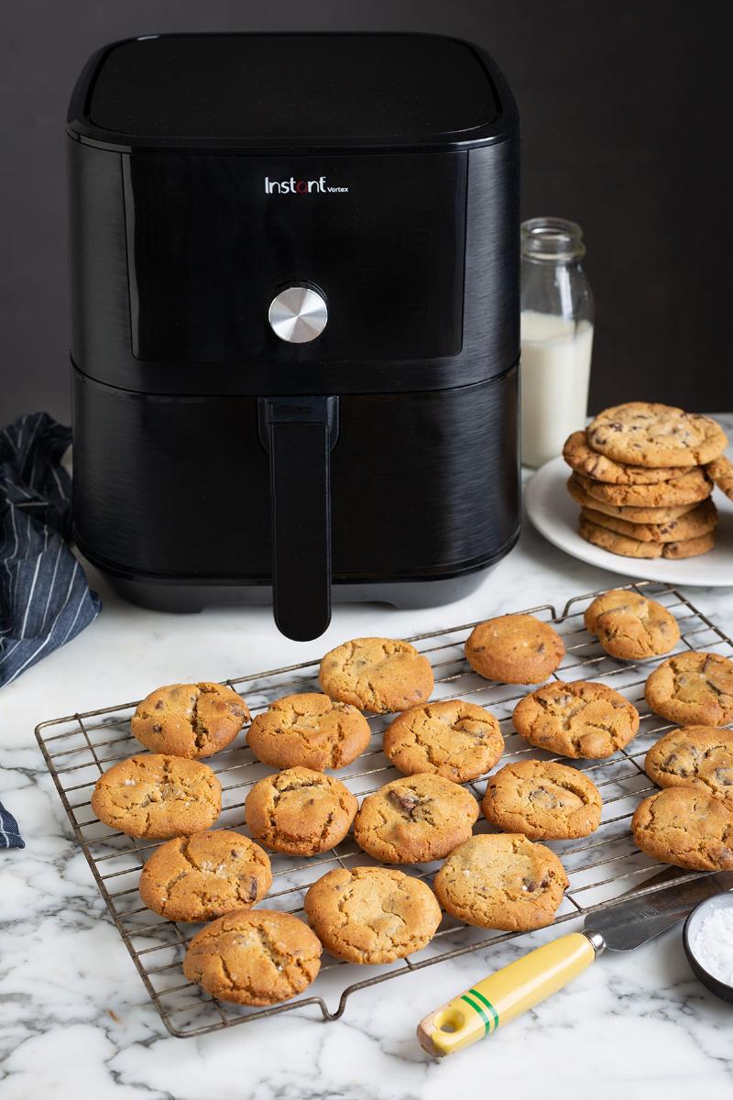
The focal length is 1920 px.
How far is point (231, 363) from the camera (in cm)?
120.1
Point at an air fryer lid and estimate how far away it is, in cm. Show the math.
Location: (290, 90)
Edge pixels: (76, 97), (495, 93)
Apparent span = √((495 - 76)² + (97 - 93)²) = 419 px
Actual span ≈ 26.4 cm
Depth = focal length · actual span / apparent span = 1920 · 26.4 / 419 = 121.0 cm
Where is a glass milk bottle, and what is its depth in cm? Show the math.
Location: (554, 336)
Edge pixels: (552, 457), (556, 218)
Apparent span = √((556 - 552)² + (457 - 218)²) = 239 px
Actual span ≈ 18.4 cm
Depth = focal length · actual span / apparent span = 1920 · 18.4 / 239 = 147.8 cm
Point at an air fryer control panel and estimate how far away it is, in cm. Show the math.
Location: (300, 247)
Edge pixels: (128, 258), (462, 254)
Apparent span = √((462 - 128)² + (258 - 254)²) = 334 px
Actual span ≈ 20.4 cm
Depth = focal length · actual span / apparent span = 1920 · 20.4 / 334 = 117.3 cm
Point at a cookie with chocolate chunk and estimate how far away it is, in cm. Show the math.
Location: (501, 882)
Edge pixels: (434, 880), (567, 885)
Apparent span = √((567 - 434)² + (885 - 880)²) = 133 px
Actual span ≈ 7.3 cm
Depth = focal length · actual span / apparent span = 1920 · 7.3 / 133 = 105.4 cm
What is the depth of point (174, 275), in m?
1.18
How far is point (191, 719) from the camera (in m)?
1.18
